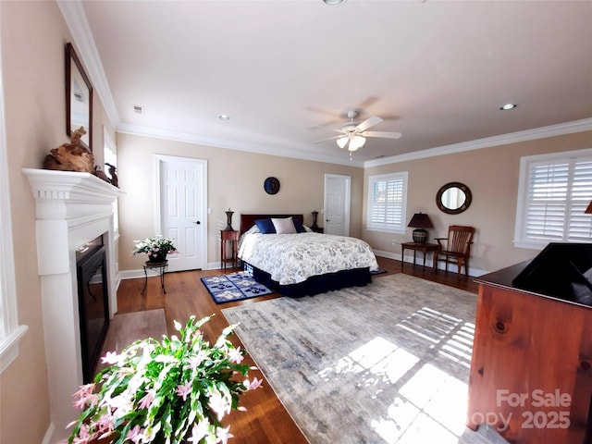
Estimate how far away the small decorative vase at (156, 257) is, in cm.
335.9
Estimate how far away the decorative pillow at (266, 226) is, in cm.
469.1
